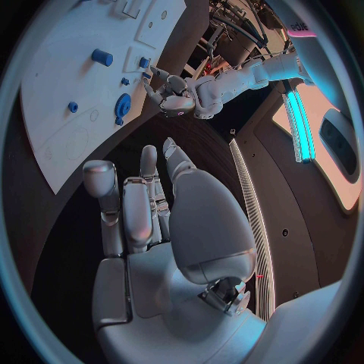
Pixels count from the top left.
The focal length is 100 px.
Depth comparison of the gear at x=123, y=105 and the spot at pixel x=242, y=97: the farther is the spot at pixel x=242, y=97.
The spot at pixel x=216, y=170 is at a depth of 1.59 m.
Measured in 3D, the distance from the gear at x=123, y=105 to the spot at pixel x=216, y=170 is 1.56 m.
The straight-line distance between the spot at pixel x=189, y=133 and the spot at pixel x=253, y=137 is 1.76 m.
